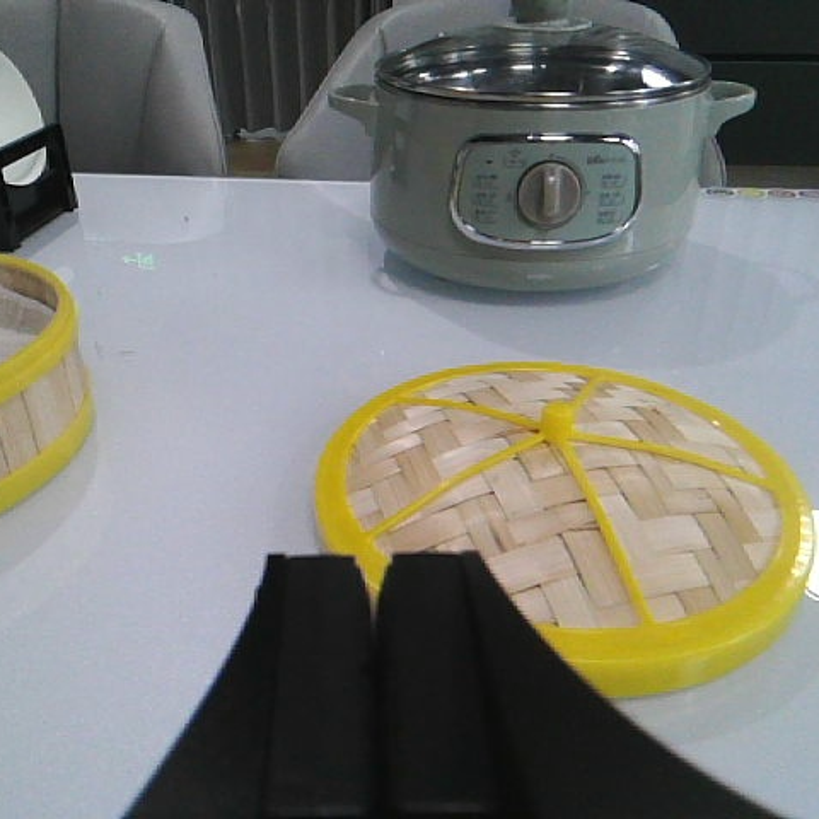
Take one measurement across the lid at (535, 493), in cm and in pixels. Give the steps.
Real size ≈ 21.3 cm
Edge pixels: (356, 413), (792, 610)
Size in the image = √((792 − 356)² + (610 − 413)²) = 478 px
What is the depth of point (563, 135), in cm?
52.3
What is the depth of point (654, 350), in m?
0.535
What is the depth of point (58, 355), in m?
0.421
